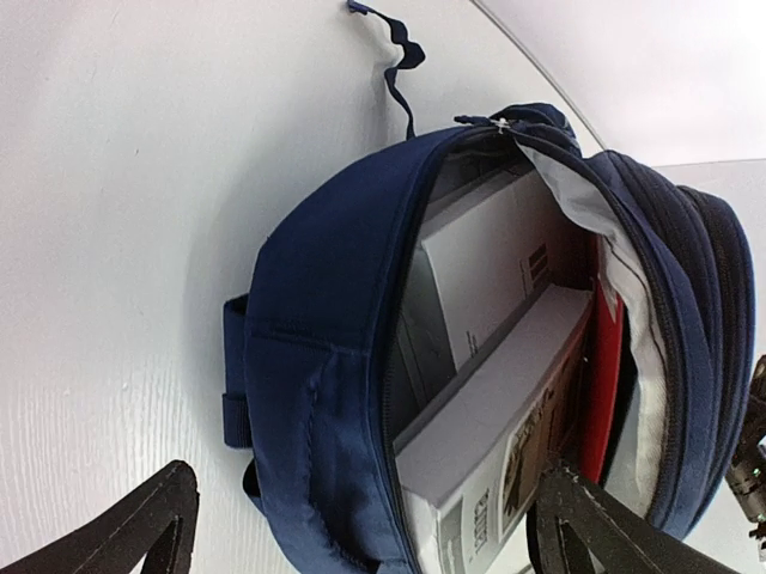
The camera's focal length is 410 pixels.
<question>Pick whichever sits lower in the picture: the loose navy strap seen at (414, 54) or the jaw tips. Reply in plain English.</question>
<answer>In the picture, the jaw tips appear lower than the loose navy strap seen at (414, 54).</answer>
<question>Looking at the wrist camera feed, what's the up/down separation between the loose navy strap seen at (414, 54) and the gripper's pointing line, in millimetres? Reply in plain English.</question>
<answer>124mm up in the wrist view.</answer>
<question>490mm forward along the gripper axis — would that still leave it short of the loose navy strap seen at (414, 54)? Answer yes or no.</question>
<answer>no</answer>
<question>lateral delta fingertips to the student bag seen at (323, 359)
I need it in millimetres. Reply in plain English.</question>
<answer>Something like 18mm to the left.</answer>
